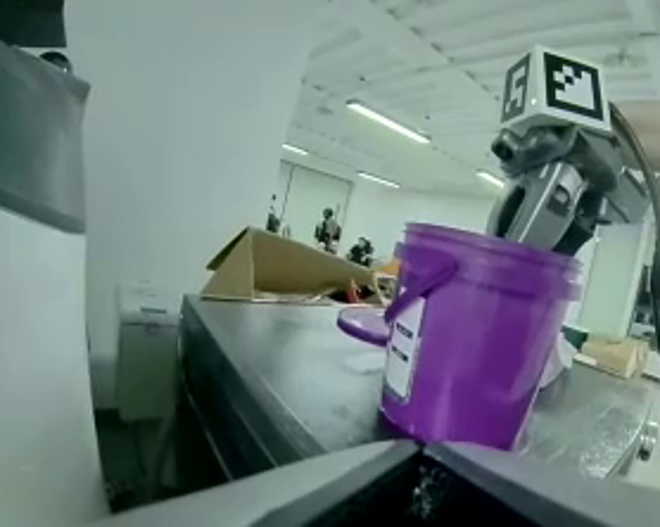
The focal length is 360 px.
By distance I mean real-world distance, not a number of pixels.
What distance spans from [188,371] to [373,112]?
12.806 feet

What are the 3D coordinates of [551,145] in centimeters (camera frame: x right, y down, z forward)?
(16.1, -9.0, 22.4)

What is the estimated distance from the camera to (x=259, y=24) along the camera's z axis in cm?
140.5

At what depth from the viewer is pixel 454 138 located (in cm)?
430.8

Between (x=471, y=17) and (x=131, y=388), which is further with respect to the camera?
(x=471, y=17)

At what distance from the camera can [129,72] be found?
1.142 m

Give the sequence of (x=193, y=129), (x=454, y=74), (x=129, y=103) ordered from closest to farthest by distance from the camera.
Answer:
(x=129, y=103)
(x=193, y=129)
(x=454, y=74)

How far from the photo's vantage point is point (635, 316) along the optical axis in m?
4.120

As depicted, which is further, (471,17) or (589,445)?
(471,17)

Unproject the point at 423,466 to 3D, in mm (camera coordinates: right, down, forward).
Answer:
(26, 62, 98)

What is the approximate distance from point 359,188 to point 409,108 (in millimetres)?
1608

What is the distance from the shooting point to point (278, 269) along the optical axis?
1.133 metres

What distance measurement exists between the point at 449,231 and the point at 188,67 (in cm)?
141.8

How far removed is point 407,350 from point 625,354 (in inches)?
195.22

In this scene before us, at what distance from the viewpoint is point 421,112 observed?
3.941 meters

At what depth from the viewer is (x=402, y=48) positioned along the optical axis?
2.658 m

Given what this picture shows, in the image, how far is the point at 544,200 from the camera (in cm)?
22.0

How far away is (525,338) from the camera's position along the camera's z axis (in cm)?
22.8

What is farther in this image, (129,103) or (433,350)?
(129,103)

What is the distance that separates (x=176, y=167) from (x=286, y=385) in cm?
129.9

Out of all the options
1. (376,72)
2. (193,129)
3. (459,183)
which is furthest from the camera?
(459,183)

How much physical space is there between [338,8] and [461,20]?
907mm

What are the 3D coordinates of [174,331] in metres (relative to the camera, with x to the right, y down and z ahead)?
(-0.432, 0.183, 0.986)
